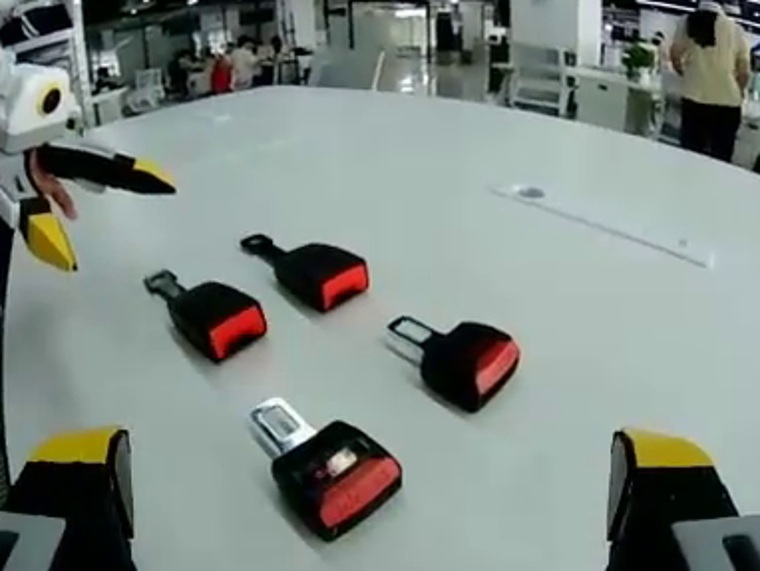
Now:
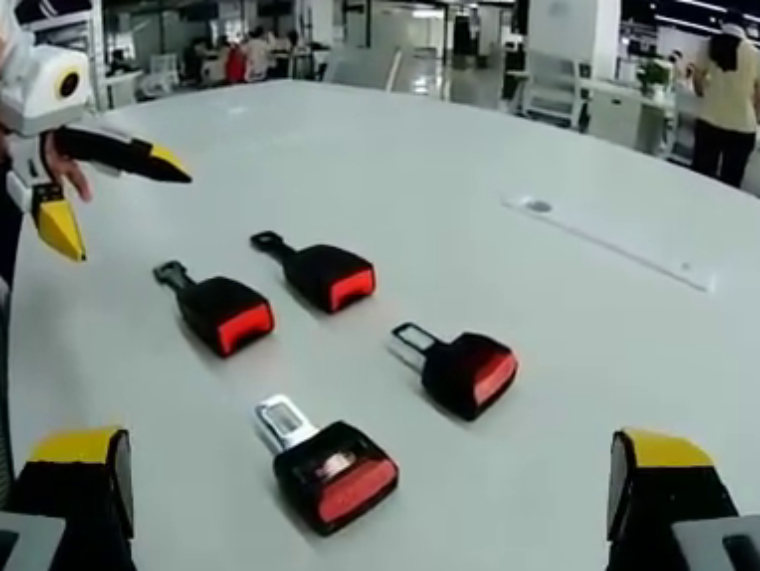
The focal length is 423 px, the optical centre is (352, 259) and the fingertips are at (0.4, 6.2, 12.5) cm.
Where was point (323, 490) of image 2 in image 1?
[324, 493]
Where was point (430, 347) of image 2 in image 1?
[427, 339]
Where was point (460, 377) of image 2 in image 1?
[461, 367]
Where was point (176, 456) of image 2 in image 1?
[172, 464]
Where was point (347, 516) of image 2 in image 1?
[350, 519]
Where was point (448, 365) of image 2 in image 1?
[447, 356]
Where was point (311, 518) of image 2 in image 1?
[313, 523]
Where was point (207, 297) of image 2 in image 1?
[198, 303]
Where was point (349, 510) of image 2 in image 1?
[352, 513]
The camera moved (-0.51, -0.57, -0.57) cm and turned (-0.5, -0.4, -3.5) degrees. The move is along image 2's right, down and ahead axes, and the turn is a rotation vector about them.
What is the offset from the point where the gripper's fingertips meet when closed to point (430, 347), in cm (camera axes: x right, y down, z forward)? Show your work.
Same point in image 1: (427, 339)
Lens distortion: small
Without the rotation = (427, 339) rotated by (0.5, 0.4, 3.5) degrees = (425, 340)
Parallax in y = 340 - 347 = -7 px, too small to triangulate
Estimated depth ~ 28.2 cm
Right of the camera ~ 5.3 cm
Down from the camera ~ 6.0 cm
Offset = (right, down, depth) - fingertips = (5.3, 6.0, 28.2) - (0.4, 6.2, 12.5) = (4.9, -0.2, 15.7) cm
If I closed now, would that point be between the fingertips? no
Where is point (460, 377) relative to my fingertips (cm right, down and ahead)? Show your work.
Same point in image 1: (461, 367)
Lens distortion: small
Without the rotation = (461, 367) rotated by (0.5, 0.4, 3.5) degrees = (457, 370)
Parallax in y = 370 - 377 = -7 px, too small to triangulate
Estimated depth ~ 24.5 cm
Right of the camera ~ 6.6 cm
Down from the camera ~ 7.2 cm
Offset = (right, down, depth) - fingertips = (6.6, 7.2, 24.5) - (0.4, 6.2, 12.5) = (6.2, 1.0, 12.0) cm
If I closed now, would that point be between the fingertips? no
